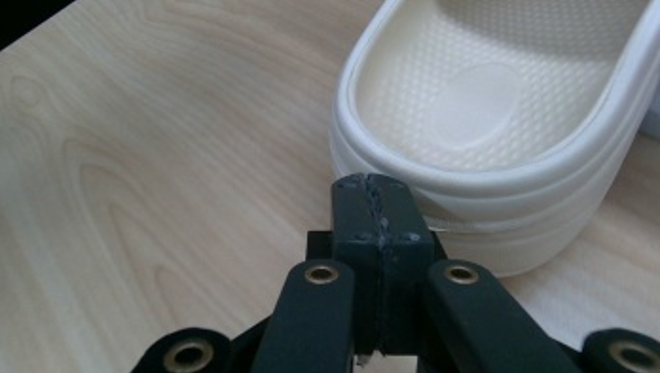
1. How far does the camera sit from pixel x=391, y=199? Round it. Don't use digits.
nine centimetres
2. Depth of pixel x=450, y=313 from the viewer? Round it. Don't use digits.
six centimetres
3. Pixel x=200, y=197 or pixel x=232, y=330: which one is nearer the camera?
pixel x=232, y=330
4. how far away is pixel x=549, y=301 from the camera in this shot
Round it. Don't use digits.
fourteen centimetres
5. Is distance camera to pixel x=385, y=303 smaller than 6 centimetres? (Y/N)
N
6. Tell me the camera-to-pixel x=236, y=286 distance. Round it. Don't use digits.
seventeen centimetres
